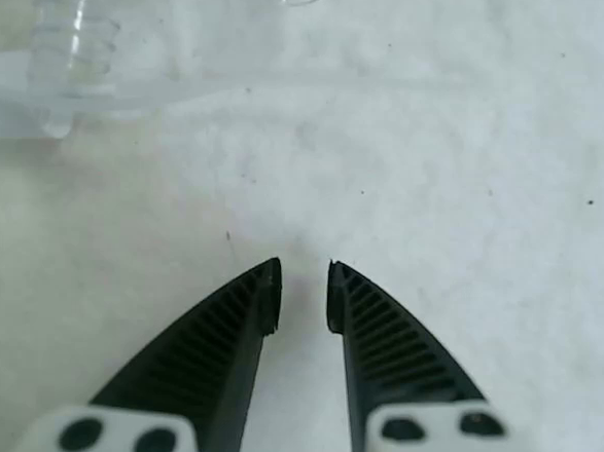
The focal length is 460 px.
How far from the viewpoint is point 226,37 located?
0.541 feet

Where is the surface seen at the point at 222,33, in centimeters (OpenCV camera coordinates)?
(-2.8, -6.8, 16.5)

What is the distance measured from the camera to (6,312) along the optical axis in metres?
0.155

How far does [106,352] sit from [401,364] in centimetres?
10.5

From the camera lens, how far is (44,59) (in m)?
0.148

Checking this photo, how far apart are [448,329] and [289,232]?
0.220ft

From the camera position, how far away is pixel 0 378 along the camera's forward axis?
15.4cm

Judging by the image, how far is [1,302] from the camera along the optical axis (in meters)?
0.155

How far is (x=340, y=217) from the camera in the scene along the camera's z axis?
16.7 centimetres

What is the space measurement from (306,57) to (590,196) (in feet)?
0.389

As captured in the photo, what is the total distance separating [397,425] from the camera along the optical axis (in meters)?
0.078

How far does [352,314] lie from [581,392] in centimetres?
11.3

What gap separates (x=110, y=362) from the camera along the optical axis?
156 millimetres

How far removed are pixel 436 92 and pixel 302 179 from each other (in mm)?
60

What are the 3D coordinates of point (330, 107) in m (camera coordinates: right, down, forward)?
(0.011, -0.044, 0.169)

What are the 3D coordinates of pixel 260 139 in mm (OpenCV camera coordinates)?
(-15, -31, 167)

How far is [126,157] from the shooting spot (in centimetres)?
16.3

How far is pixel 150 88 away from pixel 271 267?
79mm
